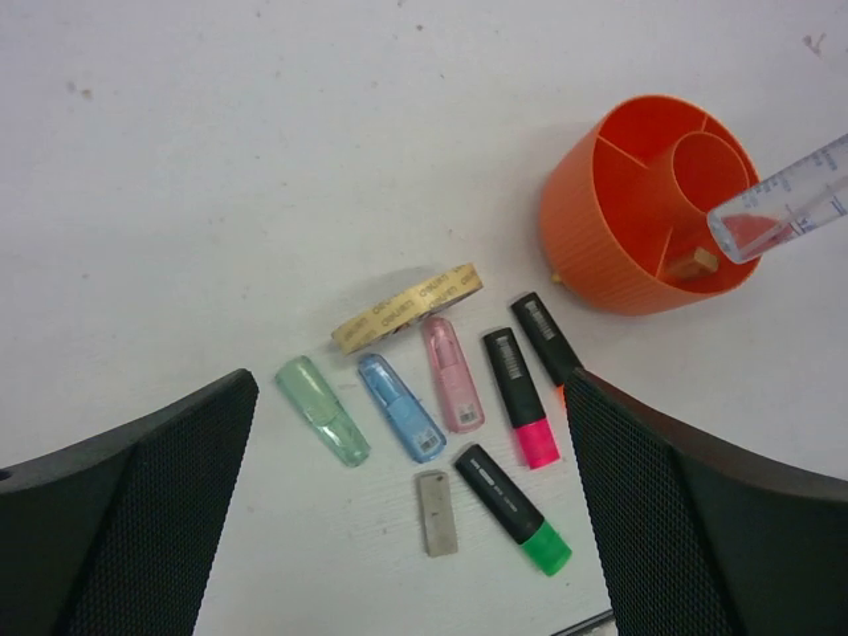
[request] The length of the tape roll is what, in inches?
[reply] 4.0
[request] Estimate how far from the lens the pink marker located at (457, 394) is. (in inches)
[reply] 14.8
